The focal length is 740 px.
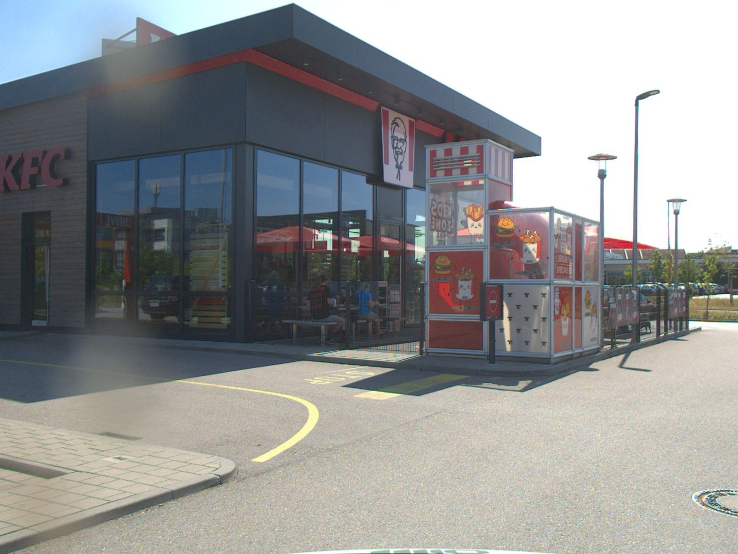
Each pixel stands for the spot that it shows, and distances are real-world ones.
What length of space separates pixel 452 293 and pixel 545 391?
3.76 metres

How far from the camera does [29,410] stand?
8.48 m

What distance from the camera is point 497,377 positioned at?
37.6 feet

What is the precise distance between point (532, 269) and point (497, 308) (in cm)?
91

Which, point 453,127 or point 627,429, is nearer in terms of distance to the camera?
point 627,429

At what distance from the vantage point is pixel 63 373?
11.6 meters

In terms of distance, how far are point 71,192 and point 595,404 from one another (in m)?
14.6

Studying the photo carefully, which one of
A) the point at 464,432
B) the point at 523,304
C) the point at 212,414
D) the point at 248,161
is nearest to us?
the point at 464,432

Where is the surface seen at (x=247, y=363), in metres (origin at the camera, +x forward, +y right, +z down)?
(13.03, -2.10, 1.42)

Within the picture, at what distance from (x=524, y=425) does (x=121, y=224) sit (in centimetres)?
1992

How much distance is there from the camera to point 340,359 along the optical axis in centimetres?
1318

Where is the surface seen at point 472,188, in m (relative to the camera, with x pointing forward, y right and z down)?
(14.69, 2.04, -1.67)

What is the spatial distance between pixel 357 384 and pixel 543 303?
395 cm

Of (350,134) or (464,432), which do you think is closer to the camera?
(464,432)

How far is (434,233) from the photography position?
13.6 meters

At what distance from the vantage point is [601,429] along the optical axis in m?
7.71

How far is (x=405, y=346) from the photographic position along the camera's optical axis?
51.2 ft

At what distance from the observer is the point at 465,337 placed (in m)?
13.4

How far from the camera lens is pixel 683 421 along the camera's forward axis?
8177mm

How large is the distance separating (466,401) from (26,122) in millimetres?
15732

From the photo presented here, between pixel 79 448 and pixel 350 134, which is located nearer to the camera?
pixel 79 448

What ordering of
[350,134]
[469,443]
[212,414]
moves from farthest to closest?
[350,134], [212,414], [469,443]

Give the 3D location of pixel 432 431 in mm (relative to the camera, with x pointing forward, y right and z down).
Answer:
(7452, 635, 1472)
